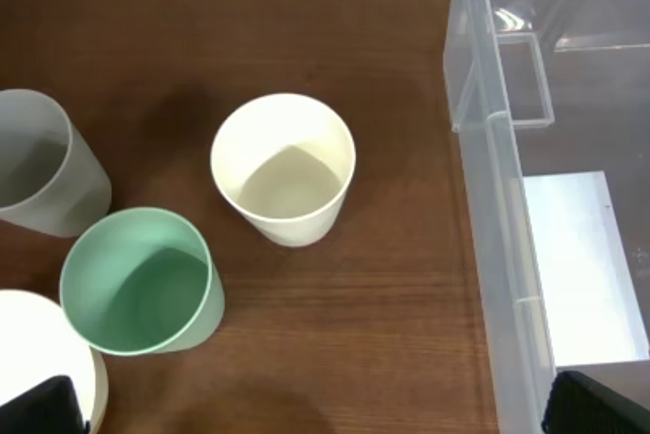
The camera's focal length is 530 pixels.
### Of the green cup seen at x=141, y=282 and the container seen at x=639, y=44, which do my fingertips lie closer to?
The green cup is the nearer one.

### find the forward offset of the white bowl seen at x=0, y=342 from the fingertips along the gripper's pointing direction
Roughly 7.3in ahead of the tips.

### Camera view: the white bowl seen at x=0, y=342 left or right of the gripper?
Confirmed: left.

